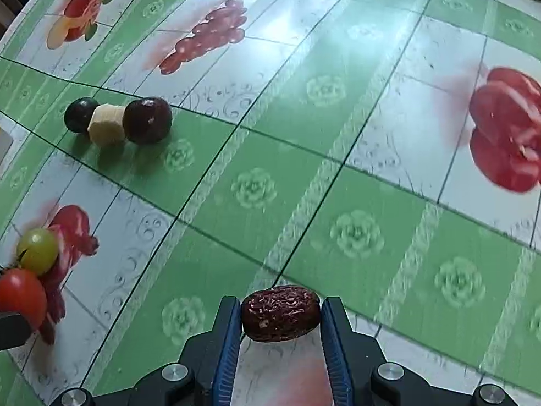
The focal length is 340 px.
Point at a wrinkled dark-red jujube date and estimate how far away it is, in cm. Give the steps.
Location: (280, 314)
Edges: (277, 286), (285, 340)
Span in pixels = sqrt((285 - 277)**2 + (340 - 286)**2) = 55 px
Real span ~ 2.0 cm
Distance from the camera = focal length * real span / span in pixels = 340 * 2.0 / 55 = 12.4 cm
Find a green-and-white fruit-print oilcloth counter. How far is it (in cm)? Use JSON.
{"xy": [360, 184], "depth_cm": 15.0}
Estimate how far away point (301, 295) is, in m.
0.119
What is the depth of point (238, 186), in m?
0.164
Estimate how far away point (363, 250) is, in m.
0.139
